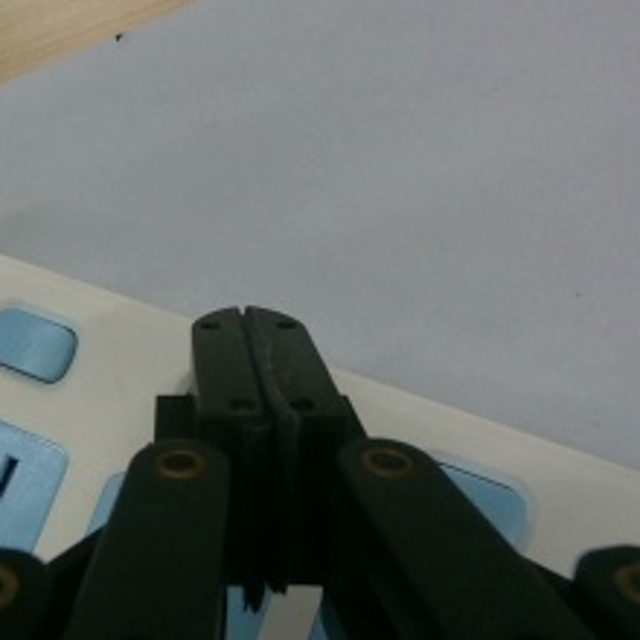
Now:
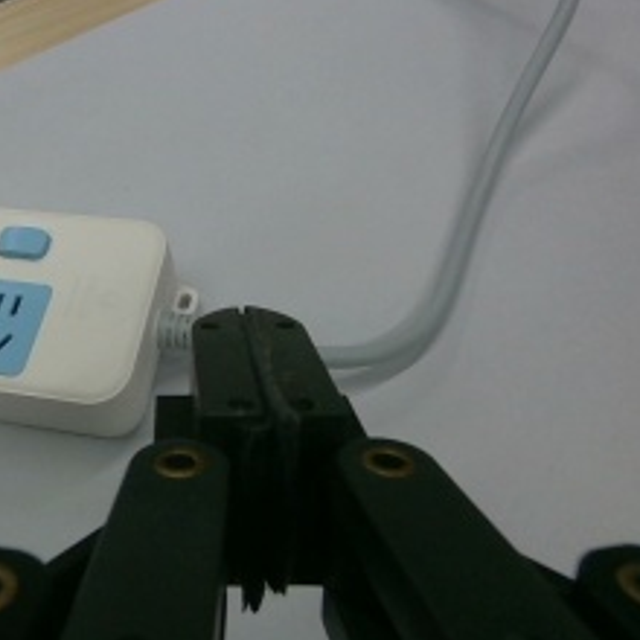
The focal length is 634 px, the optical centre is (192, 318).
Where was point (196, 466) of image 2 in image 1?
on the gripper
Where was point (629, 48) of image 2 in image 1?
out of view
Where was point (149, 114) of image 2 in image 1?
[608, 110]
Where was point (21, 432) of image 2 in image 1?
out of view
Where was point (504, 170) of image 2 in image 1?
out of view
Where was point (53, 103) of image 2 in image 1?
[410, 49]
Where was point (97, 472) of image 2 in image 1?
out of view
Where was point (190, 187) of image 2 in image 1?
out of view
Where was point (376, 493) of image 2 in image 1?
on the gripper
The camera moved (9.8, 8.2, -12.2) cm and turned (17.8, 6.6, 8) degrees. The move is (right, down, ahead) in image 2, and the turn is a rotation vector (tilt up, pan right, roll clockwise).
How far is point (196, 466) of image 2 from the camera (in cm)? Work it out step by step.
Same point in image 1: it moves with the camera, so can't triangulate
Depth: about 7.2 cm
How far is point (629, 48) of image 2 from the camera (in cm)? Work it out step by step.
Same point in image 1: out of view, so can't triangulate
Depth: about 29.1 cm
